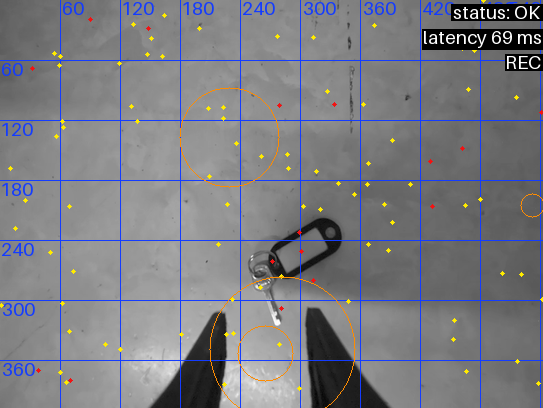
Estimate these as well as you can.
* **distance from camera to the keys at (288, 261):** 14.5 cm
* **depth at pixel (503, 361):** 13.3 cm
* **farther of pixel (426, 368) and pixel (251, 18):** pixel (251, 18)
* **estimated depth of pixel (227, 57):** 15.9 cm
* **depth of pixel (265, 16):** 15.9 cm
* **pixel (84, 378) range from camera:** 15.2 cm
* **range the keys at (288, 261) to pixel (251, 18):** 15.9 cm
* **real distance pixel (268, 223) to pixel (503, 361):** 15.0 cm
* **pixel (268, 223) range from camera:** 14.9 cm
